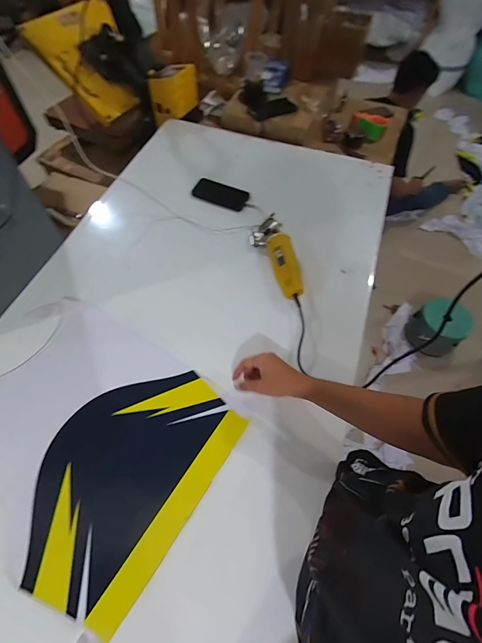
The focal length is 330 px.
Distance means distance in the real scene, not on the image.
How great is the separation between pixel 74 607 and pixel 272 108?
1.502 m

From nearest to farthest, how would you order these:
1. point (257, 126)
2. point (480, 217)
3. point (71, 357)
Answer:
1. point (71, 357)
2. point (257, 126)
3. point (480, 217)

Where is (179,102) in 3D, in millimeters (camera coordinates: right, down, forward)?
(-228, -804, 1200)

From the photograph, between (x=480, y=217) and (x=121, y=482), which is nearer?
(x=121, y=482)

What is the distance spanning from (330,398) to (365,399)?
5.6 centimetres

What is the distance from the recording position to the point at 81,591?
503mm

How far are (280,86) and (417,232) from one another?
3.872 feet

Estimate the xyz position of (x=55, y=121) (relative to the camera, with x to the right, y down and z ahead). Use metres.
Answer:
(-0.726, -0.781, 1.276)

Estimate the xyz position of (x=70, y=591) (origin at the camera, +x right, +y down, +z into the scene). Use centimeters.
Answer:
(-26.0, 41.3, 49.9)

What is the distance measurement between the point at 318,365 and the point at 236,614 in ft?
1.495

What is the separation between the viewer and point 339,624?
1.022 feet

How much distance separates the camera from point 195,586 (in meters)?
0.534

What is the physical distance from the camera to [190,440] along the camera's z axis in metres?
0.645

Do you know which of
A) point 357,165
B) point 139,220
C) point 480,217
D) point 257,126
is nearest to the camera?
point 139,220

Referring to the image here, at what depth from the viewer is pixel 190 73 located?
1141mm

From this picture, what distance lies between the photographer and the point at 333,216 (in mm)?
1248

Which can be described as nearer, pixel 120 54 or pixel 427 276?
pixel 120 54

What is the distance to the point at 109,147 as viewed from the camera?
1287 mm

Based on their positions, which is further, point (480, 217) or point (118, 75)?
point (480, 217)

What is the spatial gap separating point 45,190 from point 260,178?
2.416 ft

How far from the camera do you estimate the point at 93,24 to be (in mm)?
1124

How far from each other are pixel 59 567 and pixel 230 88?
1.630m

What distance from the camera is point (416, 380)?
1562 millimetres
